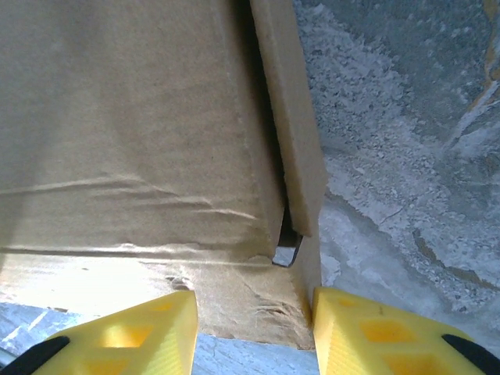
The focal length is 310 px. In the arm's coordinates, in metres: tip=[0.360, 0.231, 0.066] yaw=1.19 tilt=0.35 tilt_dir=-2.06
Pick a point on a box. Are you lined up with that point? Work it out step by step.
Box: at (205, 181)
Spot straight below the gripper: (257, 296)
Error right in the image ~ -0.012 m
Error up in the image ~ 0.040 m
Image right, in the arm's axes = (cos(yaw), sin(yaw)) = (cos(1.19), sin(1.19)) = (0.372, 0.928)
Image up, in the arm's axes = (-sin(yaw), cos(yaw)) = (-0.928, 0.372)
Move = error right * image right + error up * image up = -0.012 * (0.372, 0.928) + 0.040 * (-0.928, 0.372) = (-0.042, 0.004) m
Goal = tip + move = (0.360, 0.231) + (-0.042, 0.004) = (0.318, 0.235) m
Length of the move = sqrt((-0.042)**2 + 0.004**2) = 0.042 m
Lined up (within 0.02 m)? 0.042 >= 0.02, so no
